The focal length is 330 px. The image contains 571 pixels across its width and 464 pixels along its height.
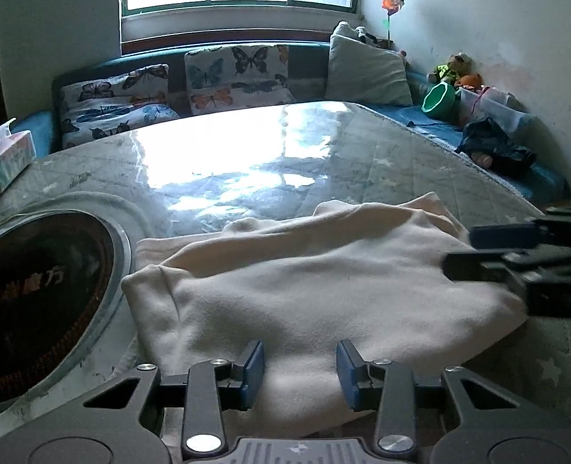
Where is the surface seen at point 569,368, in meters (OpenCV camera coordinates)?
(0.219, 0.098, 0.168)

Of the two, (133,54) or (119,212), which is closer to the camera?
(119,212)

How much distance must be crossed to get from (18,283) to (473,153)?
1635mm

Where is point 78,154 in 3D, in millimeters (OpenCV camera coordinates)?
(-330, -134, 448)

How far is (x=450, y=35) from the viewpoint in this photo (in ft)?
6.173

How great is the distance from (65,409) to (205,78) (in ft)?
6.173

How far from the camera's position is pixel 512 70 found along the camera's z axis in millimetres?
1544

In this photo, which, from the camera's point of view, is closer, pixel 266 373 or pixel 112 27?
pixel 266 373

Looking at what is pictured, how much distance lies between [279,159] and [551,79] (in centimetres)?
197.1

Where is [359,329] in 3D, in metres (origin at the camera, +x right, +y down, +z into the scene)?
(0.041, 0.053, 0.174)

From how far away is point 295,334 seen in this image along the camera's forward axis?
171 millimetres

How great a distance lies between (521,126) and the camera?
143.9cm

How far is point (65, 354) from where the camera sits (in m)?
0.176

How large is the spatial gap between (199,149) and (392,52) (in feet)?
7.690

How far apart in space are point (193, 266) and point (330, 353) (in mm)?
104

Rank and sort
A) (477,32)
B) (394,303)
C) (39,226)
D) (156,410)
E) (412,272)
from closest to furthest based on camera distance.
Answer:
(156,410) → (394,303) → (412,272) → (39,226) → (477,32)

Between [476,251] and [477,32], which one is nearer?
[476,251]

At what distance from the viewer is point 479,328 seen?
0.541ft

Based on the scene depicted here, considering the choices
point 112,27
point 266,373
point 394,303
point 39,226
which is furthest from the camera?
point 112,27

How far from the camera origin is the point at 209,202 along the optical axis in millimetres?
322

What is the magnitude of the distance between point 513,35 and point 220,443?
2.382 m

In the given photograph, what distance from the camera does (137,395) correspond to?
0.237 feet

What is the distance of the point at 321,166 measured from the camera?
0.399 metres
